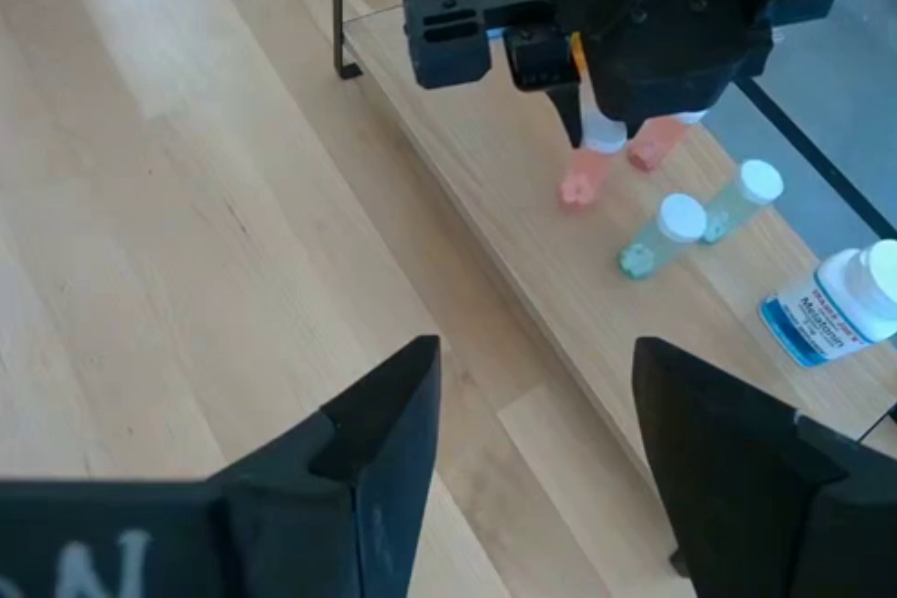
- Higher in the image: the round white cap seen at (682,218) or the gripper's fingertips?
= the round white cap seen at (682,218)
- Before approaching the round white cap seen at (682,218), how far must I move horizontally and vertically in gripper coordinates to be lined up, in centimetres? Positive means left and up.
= -9.4, -2.8
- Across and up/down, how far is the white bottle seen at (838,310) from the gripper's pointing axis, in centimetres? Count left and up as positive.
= -18.0, -7.5
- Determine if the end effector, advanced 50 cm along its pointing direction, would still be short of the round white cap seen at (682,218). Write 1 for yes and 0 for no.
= 0
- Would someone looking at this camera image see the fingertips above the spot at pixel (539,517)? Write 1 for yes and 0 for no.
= 1
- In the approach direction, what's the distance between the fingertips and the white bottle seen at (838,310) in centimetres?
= 19.0
